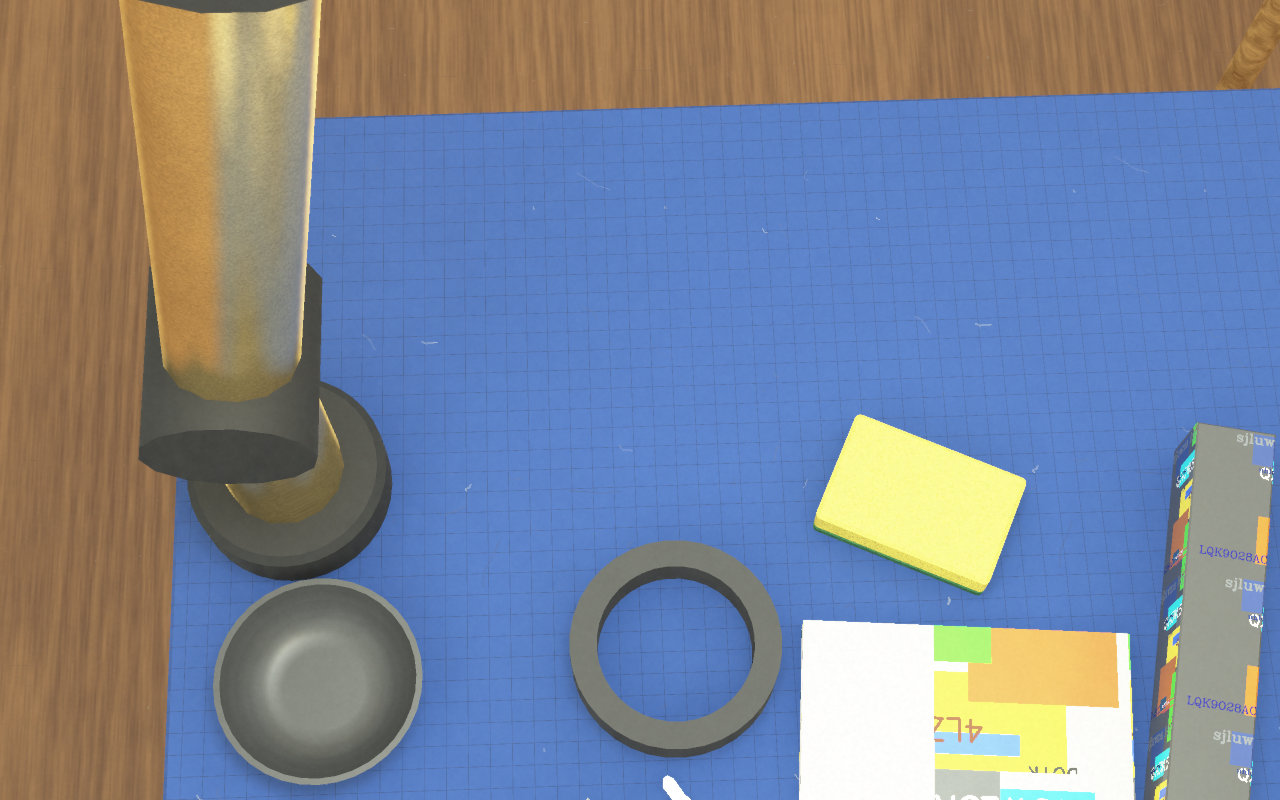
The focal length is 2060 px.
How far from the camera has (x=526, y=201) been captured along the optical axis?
109.2cm

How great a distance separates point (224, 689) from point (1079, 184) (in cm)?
51.3

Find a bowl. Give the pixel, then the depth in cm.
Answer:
[317, 681], 100.2 cm

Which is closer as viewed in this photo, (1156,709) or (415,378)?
(1156,709)

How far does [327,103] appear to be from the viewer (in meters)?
2.121

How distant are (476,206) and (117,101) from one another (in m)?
1.143

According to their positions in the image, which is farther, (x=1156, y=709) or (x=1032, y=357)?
(x=1032, y=357)

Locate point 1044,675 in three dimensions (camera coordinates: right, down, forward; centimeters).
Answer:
(19.6, 13.3, 99.7)

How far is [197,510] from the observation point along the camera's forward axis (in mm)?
1001

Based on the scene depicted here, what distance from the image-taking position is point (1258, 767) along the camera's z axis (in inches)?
39.09

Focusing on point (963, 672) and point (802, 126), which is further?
point (802, 126)

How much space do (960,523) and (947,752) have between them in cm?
11.1

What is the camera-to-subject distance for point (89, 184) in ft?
6.856

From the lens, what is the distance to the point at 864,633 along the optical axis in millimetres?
1004

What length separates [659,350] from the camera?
3.491 feet

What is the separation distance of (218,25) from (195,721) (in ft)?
1.730

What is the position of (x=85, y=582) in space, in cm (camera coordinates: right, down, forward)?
(-52.5, 17.3, 195.2)

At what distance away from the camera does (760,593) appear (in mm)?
996
